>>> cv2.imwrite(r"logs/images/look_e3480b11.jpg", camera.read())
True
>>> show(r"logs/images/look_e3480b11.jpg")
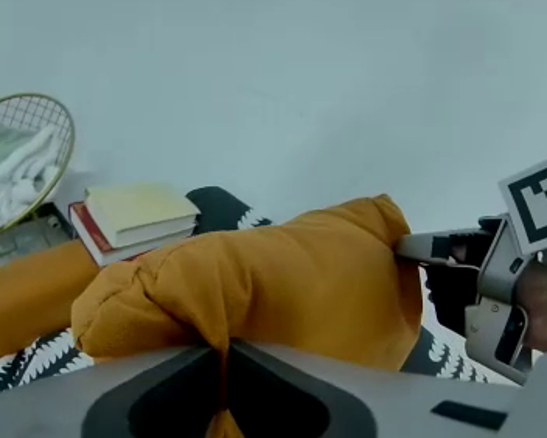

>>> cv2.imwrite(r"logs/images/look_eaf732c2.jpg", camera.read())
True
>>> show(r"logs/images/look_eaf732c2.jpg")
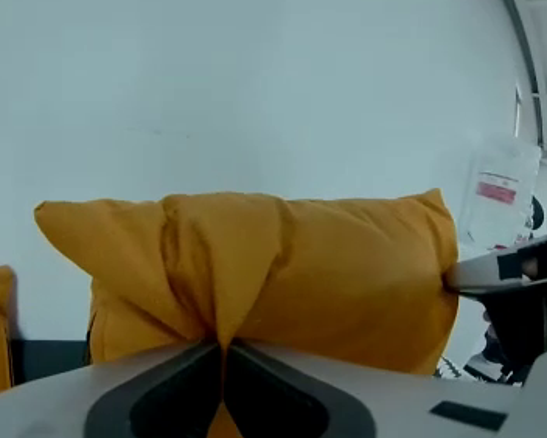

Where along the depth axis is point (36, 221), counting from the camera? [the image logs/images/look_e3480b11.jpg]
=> 870 mm
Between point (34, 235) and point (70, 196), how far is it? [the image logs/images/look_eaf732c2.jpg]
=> 83 mm
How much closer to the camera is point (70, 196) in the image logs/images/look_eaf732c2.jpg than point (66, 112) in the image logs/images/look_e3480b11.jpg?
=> 254 mm
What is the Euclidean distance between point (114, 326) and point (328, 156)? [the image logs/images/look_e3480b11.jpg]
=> 555 mm
